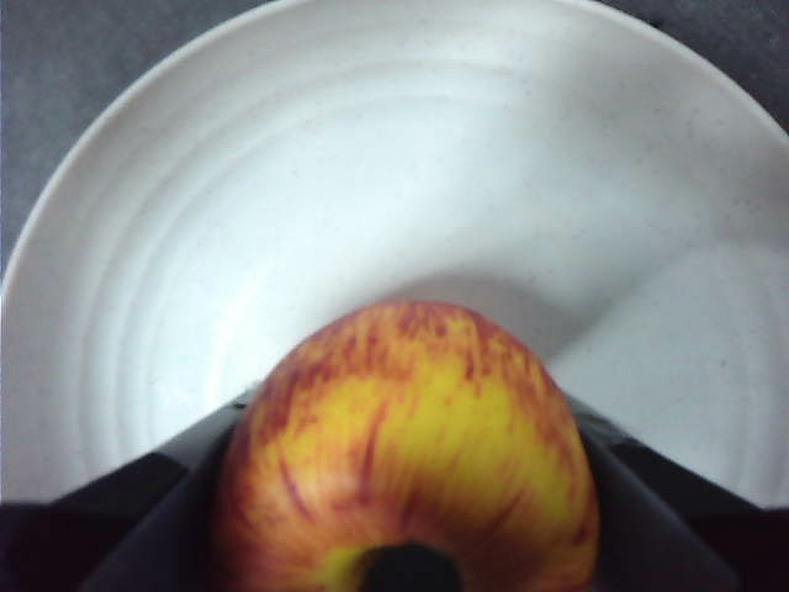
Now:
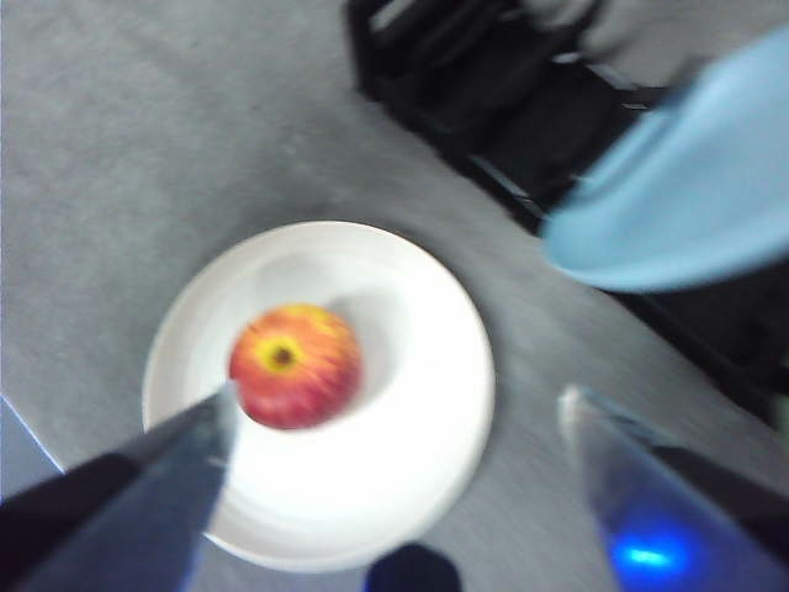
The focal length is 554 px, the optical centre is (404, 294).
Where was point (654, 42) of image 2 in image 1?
out of view
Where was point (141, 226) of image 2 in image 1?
out of view
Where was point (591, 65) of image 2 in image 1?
out of view
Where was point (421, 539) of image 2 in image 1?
out of view
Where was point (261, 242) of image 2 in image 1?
[281, 25]
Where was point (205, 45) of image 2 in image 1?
out of view
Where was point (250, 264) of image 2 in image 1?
[250, 93]
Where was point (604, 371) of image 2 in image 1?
out of view
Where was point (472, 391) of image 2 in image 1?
out of view
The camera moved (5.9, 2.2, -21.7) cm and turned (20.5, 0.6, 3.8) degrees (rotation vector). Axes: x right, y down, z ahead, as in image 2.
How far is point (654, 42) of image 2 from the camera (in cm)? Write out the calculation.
In image 1: out of view, so can't triangulate
Depth by eye ≈ 39.4 cm
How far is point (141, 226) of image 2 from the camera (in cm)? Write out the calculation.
In image 1: out of view, so can't triangulate
Depth by eye ≈ 37.1 cm
